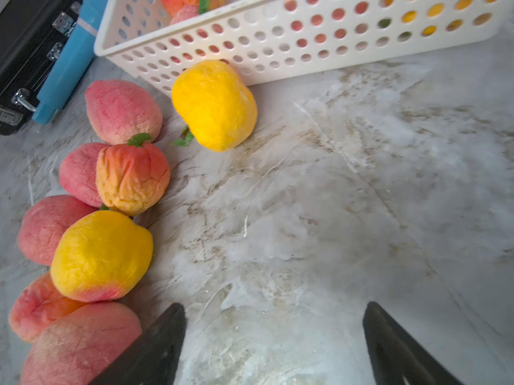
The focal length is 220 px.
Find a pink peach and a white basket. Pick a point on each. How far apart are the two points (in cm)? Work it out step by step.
Pink peach: at (57, 211), depth: about 21.0 cm
White basket: at (276, 42), depth: about 17.1 cm
Offset in the image plane: about 24.8 cm
Depth offset = 21.0 - 17.1 = 3.9 cm
Straight-line distance = sqrt(offset in the image plane^2 + depth offset^2) = sqrt(24.8^2 + 3.9^2) = 25.1 cm
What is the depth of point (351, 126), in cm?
18.0
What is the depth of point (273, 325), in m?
0.17
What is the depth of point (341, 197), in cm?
17.0
